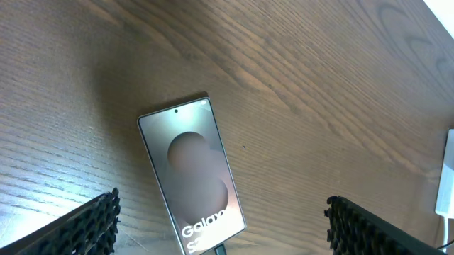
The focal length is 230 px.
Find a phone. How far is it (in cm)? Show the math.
Location: (179, 128)
Edge pixels: (160, 188), (229, 167)
Size in the image = sqrt((229 - 160)^2 + (188 - 167)^2) = 72 px
Actual size: about 7.8 cm
Depth = focal length * actual size / size in the image = 230 * 7.8 / 72 = 24.9 cm
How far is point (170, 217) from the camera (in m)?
0.235
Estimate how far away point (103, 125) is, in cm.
21.0
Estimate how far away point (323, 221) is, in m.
0.353
